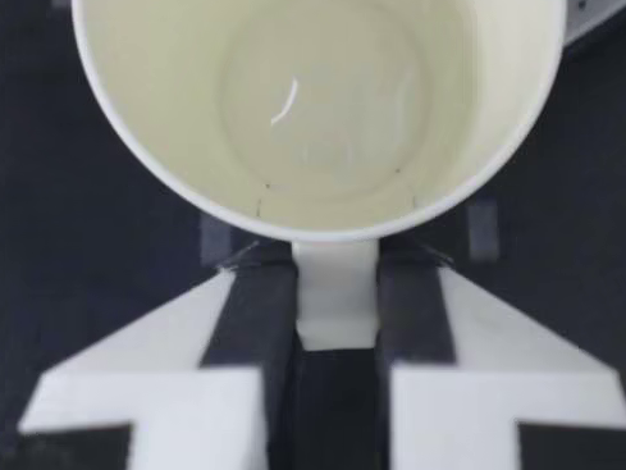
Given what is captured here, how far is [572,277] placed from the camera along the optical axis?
0.270 metres

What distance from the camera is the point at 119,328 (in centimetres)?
27.0

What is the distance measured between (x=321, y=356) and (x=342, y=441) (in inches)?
1.11

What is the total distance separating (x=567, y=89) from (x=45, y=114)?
17.8 centimetres

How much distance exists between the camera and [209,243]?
0.273 meters

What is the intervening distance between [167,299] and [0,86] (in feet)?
0.304

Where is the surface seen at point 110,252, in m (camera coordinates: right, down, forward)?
(-0.067, 0.006, 0.273)

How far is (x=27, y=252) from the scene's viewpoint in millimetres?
274

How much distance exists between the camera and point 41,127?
279 millimetres

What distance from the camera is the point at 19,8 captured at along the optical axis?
0.284m

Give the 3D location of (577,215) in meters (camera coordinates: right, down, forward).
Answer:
(0.089, -0.006, 0.272)

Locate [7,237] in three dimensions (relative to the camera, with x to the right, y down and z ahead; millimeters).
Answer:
(-102, 1, 275)

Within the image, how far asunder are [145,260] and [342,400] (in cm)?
8.0

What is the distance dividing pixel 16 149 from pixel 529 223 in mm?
174

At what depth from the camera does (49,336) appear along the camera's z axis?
27.0cm

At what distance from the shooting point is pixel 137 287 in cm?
27.2

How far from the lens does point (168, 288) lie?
0.891 feet

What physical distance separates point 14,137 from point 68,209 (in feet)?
0.102
